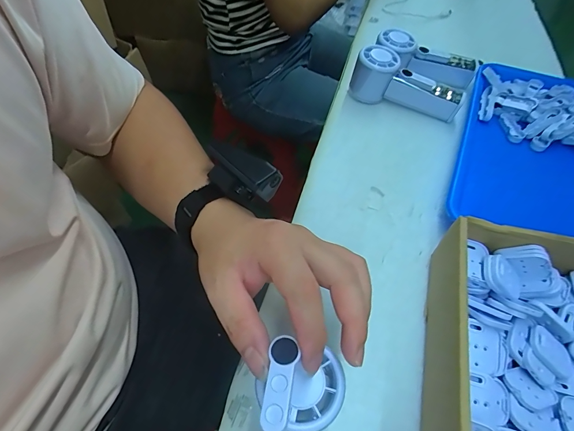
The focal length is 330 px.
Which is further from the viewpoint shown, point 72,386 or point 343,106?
point 343,106

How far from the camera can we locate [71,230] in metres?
0.250

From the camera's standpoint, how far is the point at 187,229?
0.283 meters

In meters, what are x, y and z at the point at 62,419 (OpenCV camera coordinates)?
(-0.158, 0.143, 0.227)

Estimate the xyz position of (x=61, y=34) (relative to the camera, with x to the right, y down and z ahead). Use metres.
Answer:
(-0.154, -0.123, 0.222)

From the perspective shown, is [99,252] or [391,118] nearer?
[99,252]

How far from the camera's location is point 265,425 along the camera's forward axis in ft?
0.536

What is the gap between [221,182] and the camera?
27.7 centimetres

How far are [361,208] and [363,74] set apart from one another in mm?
207

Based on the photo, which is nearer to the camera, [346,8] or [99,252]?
[99,252]

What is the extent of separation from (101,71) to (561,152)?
531 mm

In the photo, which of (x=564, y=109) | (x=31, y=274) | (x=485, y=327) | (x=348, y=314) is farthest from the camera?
(x=564, y=109)

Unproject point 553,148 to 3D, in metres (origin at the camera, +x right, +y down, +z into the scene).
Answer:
(0.343, -0.087, 0.423)

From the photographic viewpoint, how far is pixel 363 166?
0.403m

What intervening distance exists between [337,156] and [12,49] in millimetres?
322

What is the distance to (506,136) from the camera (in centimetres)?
44.0

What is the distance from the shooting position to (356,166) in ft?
1.325

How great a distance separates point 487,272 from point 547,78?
38.9cm

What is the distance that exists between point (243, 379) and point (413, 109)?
40.9 cm

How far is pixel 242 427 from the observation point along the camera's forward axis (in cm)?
24.4

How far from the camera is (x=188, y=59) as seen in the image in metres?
1.518

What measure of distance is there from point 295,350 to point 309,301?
0.031 meters

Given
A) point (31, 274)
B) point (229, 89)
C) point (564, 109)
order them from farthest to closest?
point (229, 89), point (564, 109), point (31, 274)
